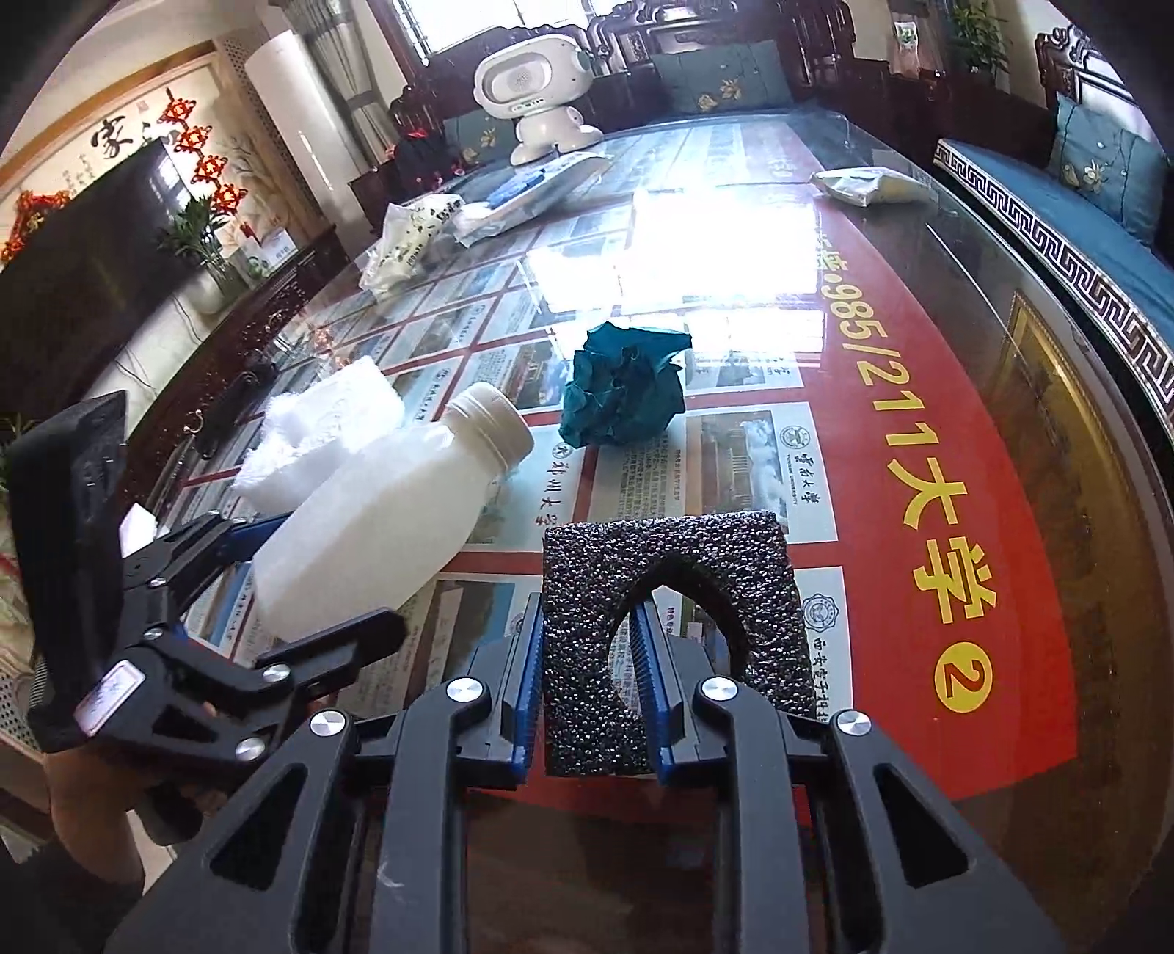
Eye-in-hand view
Q: What would you say the width of the teal paper near [621, 395] is (centimetres)? Round it.
A: around 5 cm
Q: Out of the teal paper near [621, 395] and the black foam near [727, 561], which is closer in?
A: the black foam
Q: From the camera, how far is the white plastic bottle near [397, 511] (centimetres)? Round it.
A: around 15 cm
